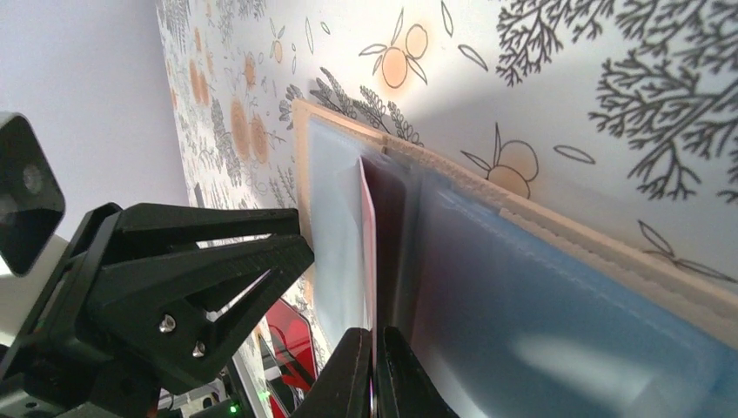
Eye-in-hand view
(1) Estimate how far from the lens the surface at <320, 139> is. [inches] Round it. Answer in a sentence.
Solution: Measured from the camera, the surface at <320, 139> is 5 inches away.
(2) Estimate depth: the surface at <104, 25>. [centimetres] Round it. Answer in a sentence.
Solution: From where the picture was taken, the surface at <104, 25> is about 48 centimetres away.
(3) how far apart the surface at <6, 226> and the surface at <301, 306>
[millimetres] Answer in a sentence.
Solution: A string stretched from the surface at <6, 226> to the surface at <301, 306> would measure 133 millimetres.
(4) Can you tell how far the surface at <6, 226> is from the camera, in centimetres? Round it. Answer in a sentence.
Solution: From the lens, the surface at <6, 226> is about 12 centimetres away.
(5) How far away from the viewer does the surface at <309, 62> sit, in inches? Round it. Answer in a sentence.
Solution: The camera sees the surface at <309, 62> at a depth of 6 inches.
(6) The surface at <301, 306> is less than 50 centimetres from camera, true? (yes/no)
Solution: Yes.
